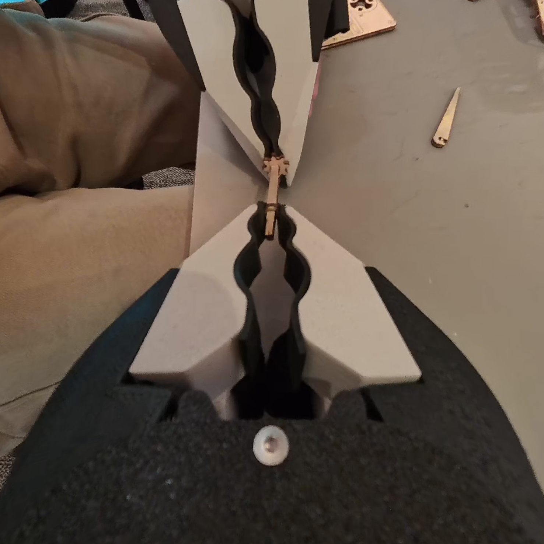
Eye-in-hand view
[request] how much behind the point at column 205, row 177 is the point at column 48, row 316
[inches]
[reply] 1.5
[request] how much behind the point at column 222, row 382 is the point at column 496, row 64
[inches]
[reply] 4.8
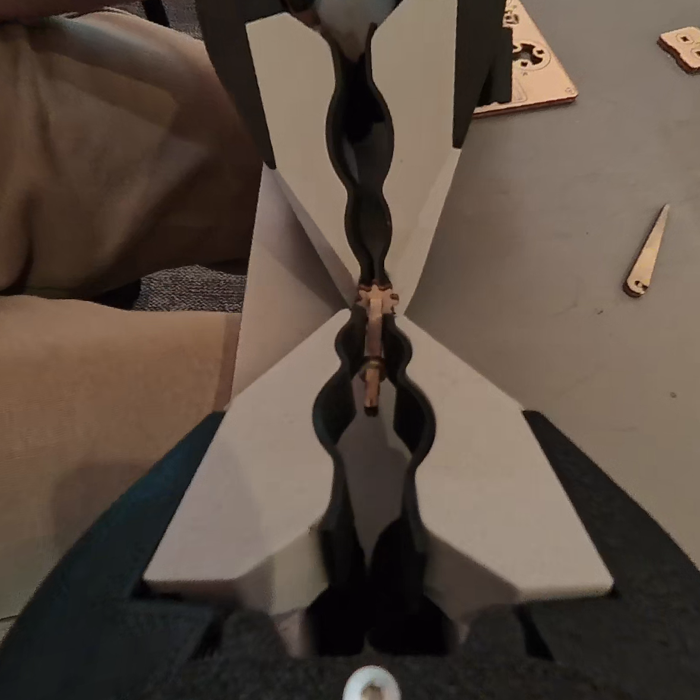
[request] how much behind the point at column 363, row 76 is the point at column 123, row 205
[inches]
[reply] 5.8
